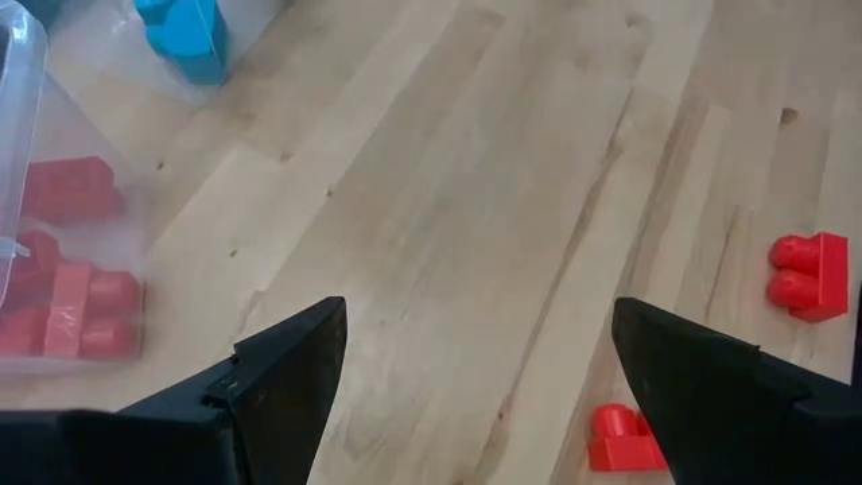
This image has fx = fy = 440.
### How far vertically does the red two-stud block at column 624, row 450 sit from the gripper's forward line, in the gripper's own frame?
16.2 cm down.

### camera to the red two-stud block at column 624, row 450 distance pls
27.7 cm.

### Which way should the end effector shift to line up with the red two-stud block at column 624, row 450, left or right?
Right.

